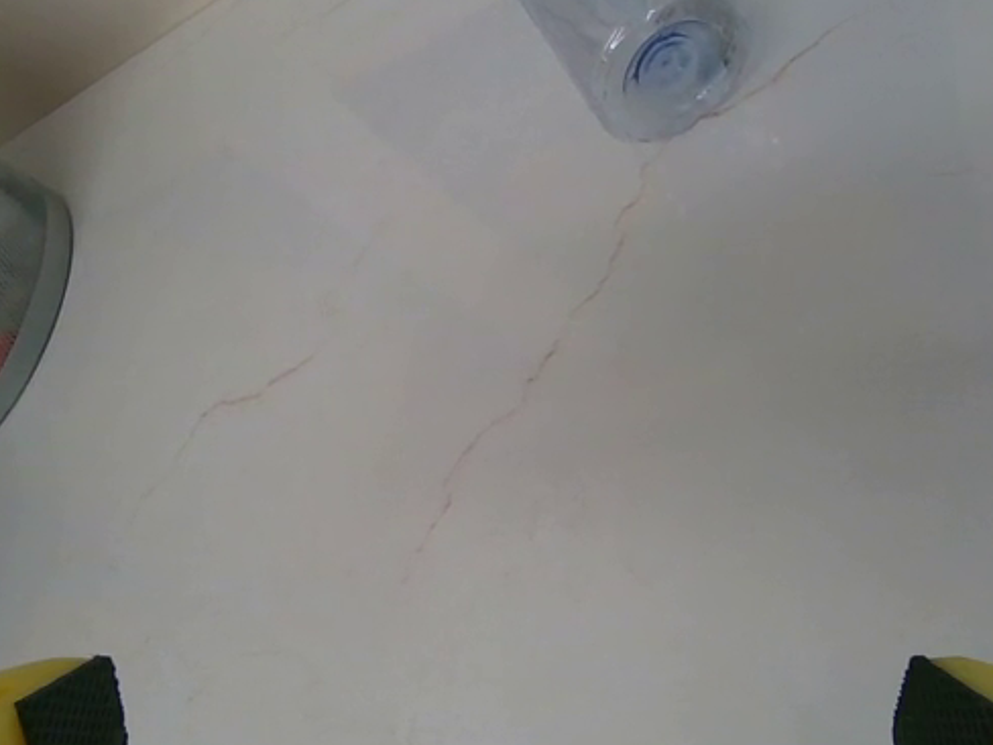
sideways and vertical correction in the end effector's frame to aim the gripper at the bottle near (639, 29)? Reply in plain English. In the gripper's own frame, pointing the fingers straight at the bottle near (639, 29) calls for a shift of 3.9 centimetres to the right and 6.9 centimetres up.
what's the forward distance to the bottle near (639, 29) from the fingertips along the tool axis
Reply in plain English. Projected onto the approach axis, the distance from the fingertips to the bottle near (639, 29) comes to 19.9 centimetres.
